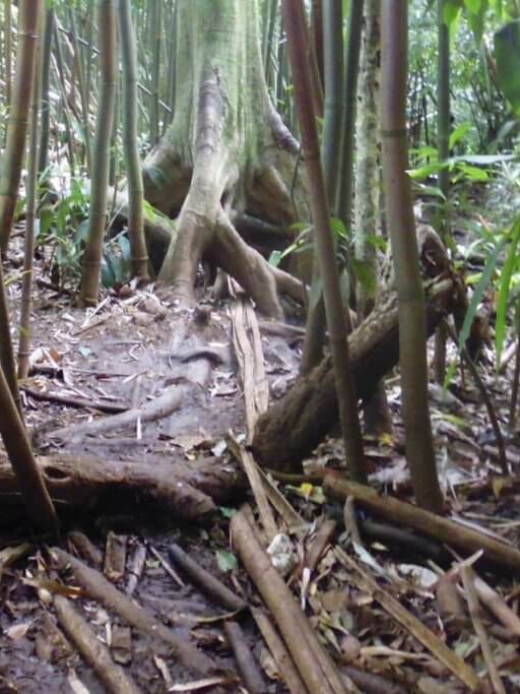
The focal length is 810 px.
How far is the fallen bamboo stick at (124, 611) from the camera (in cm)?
151.0
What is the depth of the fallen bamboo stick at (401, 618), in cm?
136.0
